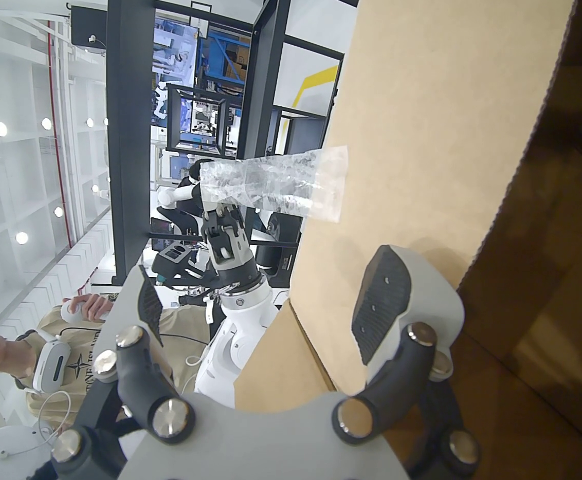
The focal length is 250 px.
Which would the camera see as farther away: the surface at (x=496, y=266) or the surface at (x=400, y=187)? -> The surface at (x=496, y=266)
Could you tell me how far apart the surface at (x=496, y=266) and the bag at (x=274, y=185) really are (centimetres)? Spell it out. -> Nineteen centimetres
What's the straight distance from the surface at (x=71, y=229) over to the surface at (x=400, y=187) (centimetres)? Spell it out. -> Five hundred fifty-two centimetres
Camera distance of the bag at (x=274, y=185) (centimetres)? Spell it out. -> Nineteen centimetres
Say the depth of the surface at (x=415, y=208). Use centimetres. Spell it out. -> Ten centimetres
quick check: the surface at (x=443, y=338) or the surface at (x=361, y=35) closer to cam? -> The surface at (x=443, y=338)
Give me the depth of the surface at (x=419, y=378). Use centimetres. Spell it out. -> Seven centimetres
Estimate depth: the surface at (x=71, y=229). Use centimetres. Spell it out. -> Four hundred three centimetres
